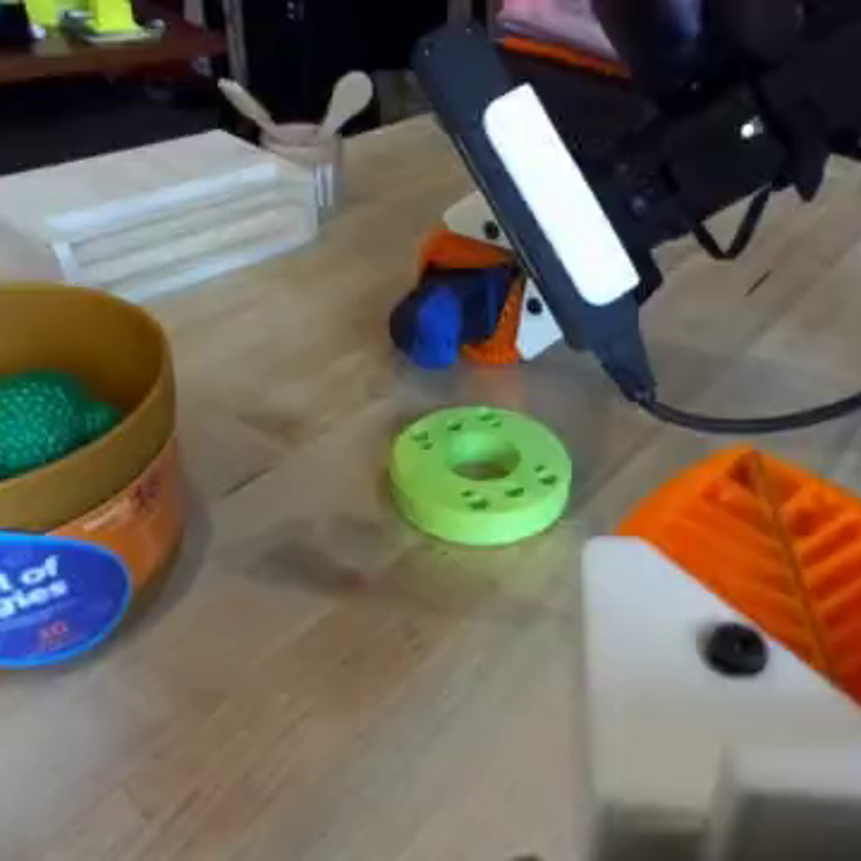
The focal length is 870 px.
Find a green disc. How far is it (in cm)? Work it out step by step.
Position in the image: (477, 462)
Edge pixels: (391, 475), (570, 475)
Apparent size = 570 - 391 = 179 px
Actual size ≈ 8.5 cm
Depth = focal length · actual size / apparent size = 870 · 8.5 / 179 = 41.3 cm
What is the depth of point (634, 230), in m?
0.435
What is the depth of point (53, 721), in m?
0.311
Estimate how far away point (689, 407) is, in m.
0.507
